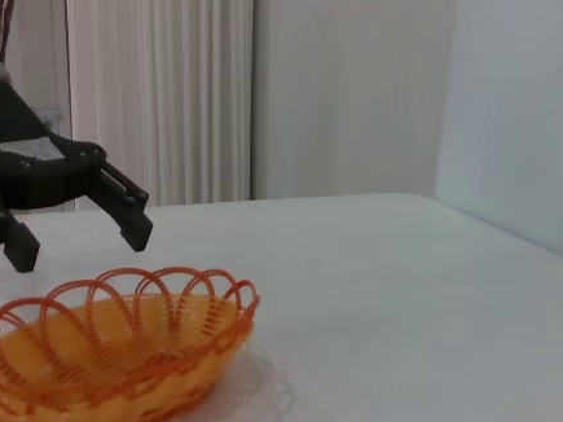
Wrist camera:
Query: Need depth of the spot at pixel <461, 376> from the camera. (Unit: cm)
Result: Approx. 46.0 centimeters
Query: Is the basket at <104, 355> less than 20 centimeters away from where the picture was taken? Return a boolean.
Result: False
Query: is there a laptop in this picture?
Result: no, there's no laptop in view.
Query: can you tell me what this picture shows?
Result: a black gripper hangs over an orange woven basket with a looped rim, with pale walls and ribbed panelling behind it.
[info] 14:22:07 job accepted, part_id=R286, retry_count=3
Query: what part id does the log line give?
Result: the part id is R286.
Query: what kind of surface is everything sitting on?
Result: it's a plain, smooth white surface.
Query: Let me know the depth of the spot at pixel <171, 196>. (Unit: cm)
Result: Approx. 182.5 centimeters
